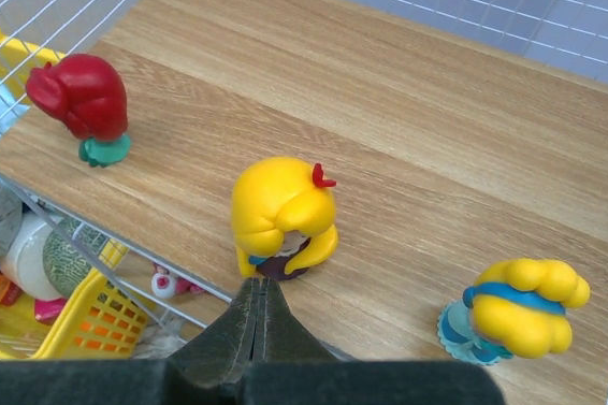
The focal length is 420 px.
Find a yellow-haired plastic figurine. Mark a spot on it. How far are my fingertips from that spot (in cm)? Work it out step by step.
Where the fingertips would meet: pixel (261, 288), depth ≈ 14.9 cm
Yellow-haired plastic figurine: pixel (508, 316), depth ≈ 12.1 cm
Ahead = object depth − fingertip depth = 12.1 − 14.9 = -2.8 cm
Right of the fingertips ≈ 7.2 cm
Down from the fingertips ≈ 0.5 cm
Total distance = √(ahead² + right² + down²) = √((-2.8)² + 7.2² + 0.5²) = 7.7 cm
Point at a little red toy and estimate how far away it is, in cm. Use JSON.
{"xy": [78, 90], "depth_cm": 16.2}
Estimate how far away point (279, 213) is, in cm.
13.2
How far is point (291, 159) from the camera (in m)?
0.144
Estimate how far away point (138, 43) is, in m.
0.239
